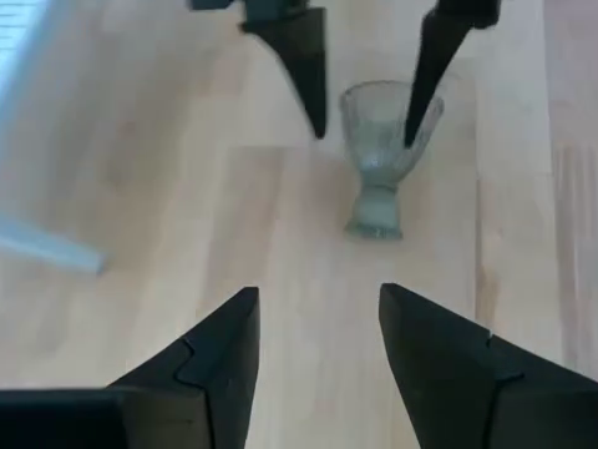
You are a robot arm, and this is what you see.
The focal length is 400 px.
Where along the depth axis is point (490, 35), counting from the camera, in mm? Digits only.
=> 315
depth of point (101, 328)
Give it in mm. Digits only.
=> 295
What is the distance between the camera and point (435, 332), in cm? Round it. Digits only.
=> 8
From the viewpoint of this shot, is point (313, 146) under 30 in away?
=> yes
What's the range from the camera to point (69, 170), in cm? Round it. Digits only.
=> 35
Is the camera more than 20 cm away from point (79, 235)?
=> yes
